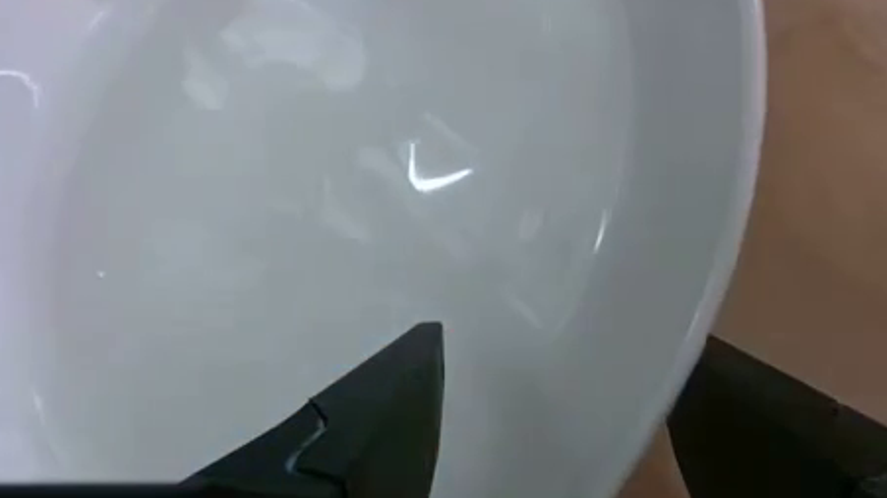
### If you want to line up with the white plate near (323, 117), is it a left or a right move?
Left

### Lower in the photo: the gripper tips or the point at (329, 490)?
The point at (329, 490)

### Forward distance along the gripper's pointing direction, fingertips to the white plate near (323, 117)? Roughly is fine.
6 centimetres

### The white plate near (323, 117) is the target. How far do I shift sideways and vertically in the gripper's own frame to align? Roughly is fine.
6 centimetres to the left, 3 centimetres up

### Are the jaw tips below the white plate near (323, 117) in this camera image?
Yes

